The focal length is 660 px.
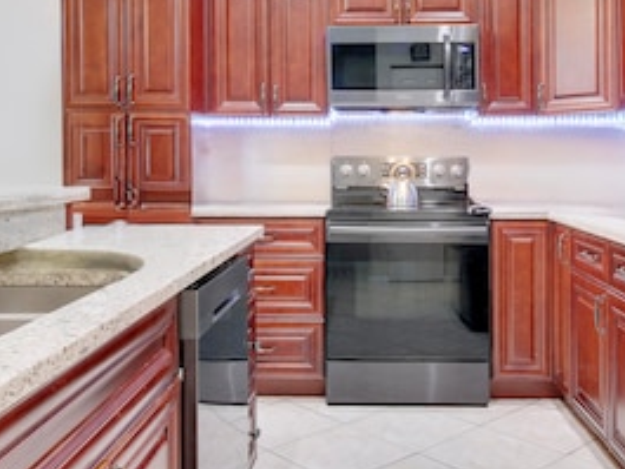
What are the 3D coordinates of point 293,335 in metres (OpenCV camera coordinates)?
(-0.08, 0.48, 3.24)

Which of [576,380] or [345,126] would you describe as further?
[345,126]

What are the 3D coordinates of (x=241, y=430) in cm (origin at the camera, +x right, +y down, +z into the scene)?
(-20, 56, 198)

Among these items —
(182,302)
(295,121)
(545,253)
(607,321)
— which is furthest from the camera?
(295,121)

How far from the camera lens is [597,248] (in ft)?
8.35

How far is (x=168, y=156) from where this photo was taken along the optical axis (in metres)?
3.33

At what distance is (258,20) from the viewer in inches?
134

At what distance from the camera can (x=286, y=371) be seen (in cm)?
326

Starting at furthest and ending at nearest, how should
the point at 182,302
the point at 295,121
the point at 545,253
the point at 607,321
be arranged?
the point at 295,121
the point at 545,253
the point at 607,321
the point at 182,302

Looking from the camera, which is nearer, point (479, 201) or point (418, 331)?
point (418, 331)

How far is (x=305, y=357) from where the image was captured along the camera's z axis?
3241 millimetres

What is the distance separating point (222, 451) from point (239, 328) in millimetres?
352

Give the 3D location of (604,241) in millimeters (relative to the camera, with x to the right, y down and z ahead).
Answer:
(1124, 23, 2464)

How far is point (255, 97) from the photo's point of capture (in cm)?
346

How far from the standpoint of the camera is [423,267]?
3.08m

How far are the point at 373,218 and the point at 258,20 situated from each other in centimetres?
123

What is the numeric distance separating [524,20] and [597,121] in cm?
72

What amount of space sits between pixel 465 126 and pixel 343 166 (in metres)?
0.74

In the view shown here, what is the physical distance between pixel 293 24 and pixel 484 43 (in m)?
1.01

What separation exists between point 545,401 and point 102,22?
2.86 m

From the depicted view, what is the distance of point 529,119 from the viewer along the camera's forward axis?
3.58m

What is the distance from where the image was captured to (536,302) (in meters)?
3.11

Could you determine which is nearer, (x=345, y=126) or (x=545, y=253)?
(x=545, y=253)
